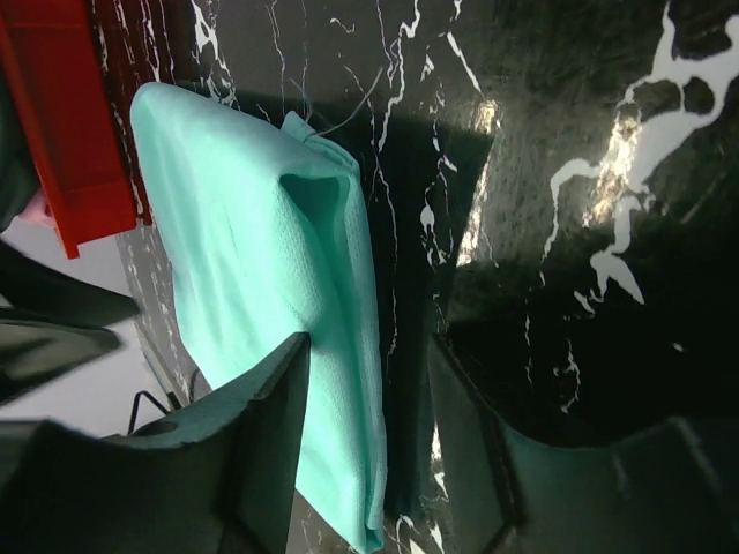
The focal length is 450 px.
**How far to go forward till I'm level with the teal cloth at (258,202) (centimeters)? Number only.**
3.4

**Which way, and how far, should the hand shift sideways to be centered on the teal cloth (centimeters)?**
3.6 left

